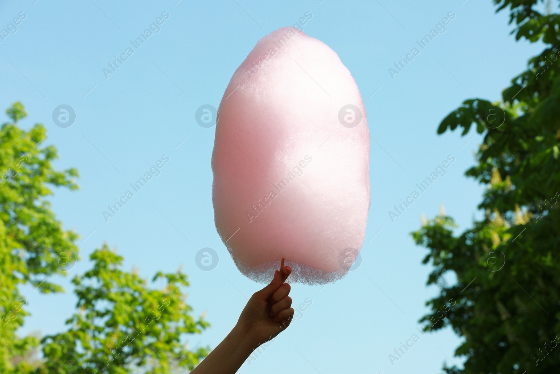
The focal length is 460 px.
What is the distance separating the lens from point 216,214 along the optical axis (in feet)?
7.71

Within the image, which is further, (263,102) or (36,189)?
(36,189)

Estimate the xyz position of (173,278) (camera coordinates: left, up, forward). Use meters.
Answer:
(2.12, -1.82, 9.22)

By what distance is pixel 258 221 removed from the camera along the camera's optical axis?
7.10 ft

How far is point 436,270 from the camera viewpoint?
350 inches

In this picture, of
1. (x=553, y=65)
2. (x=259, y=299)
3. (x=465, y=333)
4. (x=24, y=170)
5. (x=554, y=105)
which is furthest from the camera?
(x=24, y=170)

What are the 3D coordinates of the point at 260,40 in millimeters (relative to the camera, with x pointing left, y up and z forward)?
(103, 775, 2468)

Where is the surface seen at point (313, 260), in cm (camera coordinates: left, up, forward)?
(-16, -35, 221)

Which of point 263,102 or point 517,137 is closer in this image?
point 263,102

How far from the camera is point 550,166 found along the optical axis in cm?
395

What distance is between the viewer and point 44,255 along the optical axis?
451 inches

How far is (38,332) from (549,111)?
2081 cm

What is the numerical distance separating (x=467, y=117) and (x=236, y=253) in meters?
2.88

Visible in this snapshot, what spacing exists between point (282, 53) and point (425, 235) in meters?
7.55

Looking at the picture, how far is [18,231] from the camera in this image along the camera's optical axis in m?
10.8

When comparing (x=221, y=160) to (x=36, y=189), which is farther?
(x=36, y=189)

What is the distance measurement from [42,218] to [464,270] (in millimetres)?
9452

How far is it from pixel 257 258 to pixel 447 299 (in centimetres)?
758

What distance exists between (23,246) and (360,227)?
10718mm

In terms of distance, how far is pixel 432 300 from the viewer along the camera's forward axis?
354 inches

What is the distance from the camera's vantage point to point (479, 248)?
834 centimetres

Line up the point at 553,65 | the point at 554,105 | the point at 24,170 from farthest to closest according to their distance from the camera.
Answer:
the point at 24,170, the point at 553,65, the point at 554,105

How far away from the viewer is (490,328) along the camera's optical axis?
7336 millimetres
